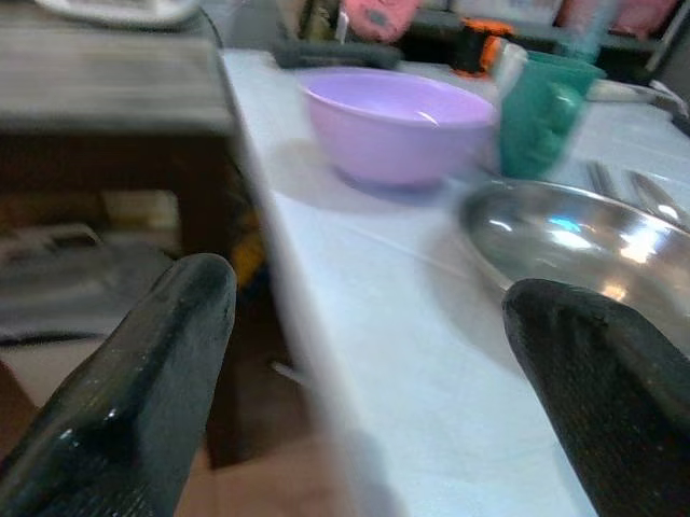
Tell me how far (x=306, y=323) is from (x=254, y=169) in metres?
0.180

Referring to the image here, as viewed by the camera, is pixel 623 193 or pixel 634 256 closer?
pixel 634 256

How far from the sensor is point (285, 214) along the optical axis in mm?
286

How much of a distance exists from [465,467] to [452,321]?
0.257 feet

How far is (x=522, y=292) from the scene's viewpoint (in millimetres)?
97

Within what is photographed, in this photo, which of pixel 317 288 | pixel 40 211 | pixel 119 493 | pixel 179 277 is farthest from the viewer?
pixel 40 211

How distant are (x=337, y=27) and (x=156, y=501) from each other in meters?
0.783

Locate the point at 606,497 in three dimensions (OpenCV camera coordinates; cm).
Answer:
(4.1, 3.8, 6.9)

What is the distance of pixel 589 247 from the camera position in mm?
283

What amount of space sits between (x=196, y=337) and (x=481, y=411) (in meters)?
0.137

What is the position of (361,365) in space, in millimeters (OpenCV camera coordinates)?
(6, 47, 187)

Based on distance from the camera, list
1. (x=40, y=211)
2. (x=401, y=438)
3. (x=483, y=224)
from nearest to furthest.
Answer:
1. (x=401, y=438)
2. (x=483, y=224)
3. (x=40, y=211)

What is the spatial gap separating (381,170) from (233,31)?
860mm

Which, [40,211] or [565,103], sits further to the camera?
[40,211]

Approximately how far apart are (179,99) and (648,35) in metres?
0.930

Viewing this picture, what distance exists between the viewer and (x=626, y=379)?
0.064 m

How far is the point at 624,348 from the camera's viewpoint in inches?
2.58

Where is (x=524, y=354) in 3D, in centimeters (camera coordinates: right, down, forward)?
(3.8, 2.1, 9.4)

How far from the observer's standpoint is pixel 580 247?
282mm

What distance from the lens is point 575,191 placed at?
0.967 ft

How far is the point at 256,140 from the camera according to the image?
386 mm

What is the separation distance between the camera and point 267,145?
377mm

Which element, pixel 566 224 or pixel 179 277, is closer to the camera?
pixel 179 277
